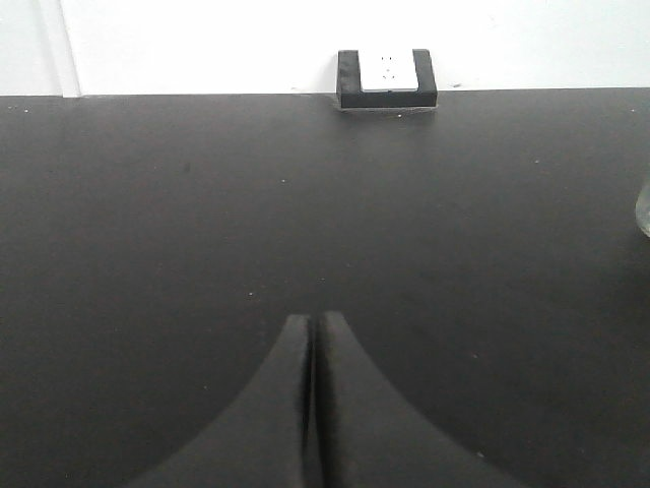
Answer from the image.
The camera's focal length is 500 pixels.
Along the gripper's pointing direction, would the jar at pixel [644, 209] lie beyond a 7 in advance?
yep
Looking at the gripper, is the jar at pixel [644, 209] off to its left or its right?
right
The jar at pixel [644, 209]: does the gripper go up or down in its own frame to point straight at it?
down
